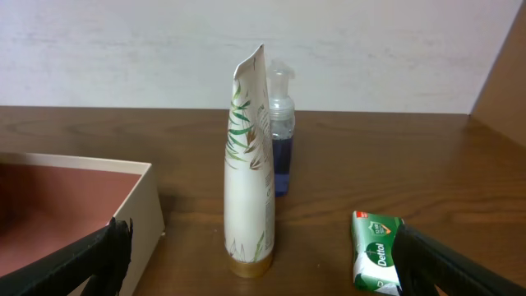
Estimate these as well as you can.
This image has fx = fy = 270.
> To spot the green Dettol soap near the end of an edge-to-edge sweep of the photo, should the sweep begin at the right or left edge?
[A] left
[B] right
A
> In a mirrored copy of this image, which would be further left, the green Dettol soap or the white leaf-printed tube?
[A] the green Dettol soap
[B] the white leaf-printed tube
A
